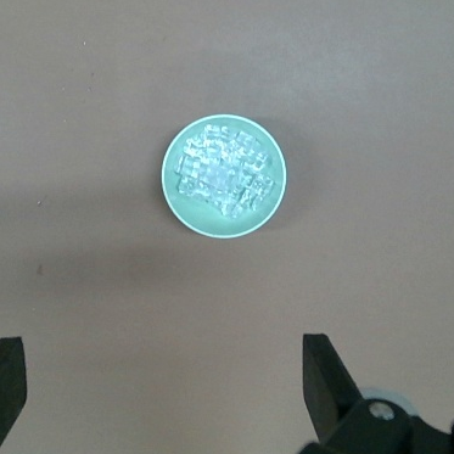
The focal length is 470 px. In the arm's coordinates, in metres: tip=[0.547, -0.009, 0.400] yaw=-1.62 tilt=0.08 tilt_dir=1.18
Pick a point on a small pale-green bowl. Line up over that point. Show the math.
Small pale-green bowl: at (199, 216)
Where the gripper would land: (208, 195)
Offset right in the image ≈ -0.011 m
Offset up in the image ≈ -0.024 m
Image right, in the arm's axes = (cos(yaw), sin(yaw)) = (cos(-1.62), sin(-1.62)) = (-0.049, -0.999)
Image up, in the arm's axes = (-sin(yaw), cos(yaw)) = (0.999, -0.049)
Move = offset right * image right + offset up * image up = -0.011 * (-0.049, -0.999) + (-0.024) * (0.999, -0.049) = (-0.023, 0.012) m
Target = tip + move = (0.547, -0.009) + (-0.023, 0.012) = (0.524, 0.003) m
Length of the move = sqrt((-0.023)^2 + 0.012^2) = 0.026 m
Lined up to begin with (within 0.02 m)? 0.026 >= 0.02, so no
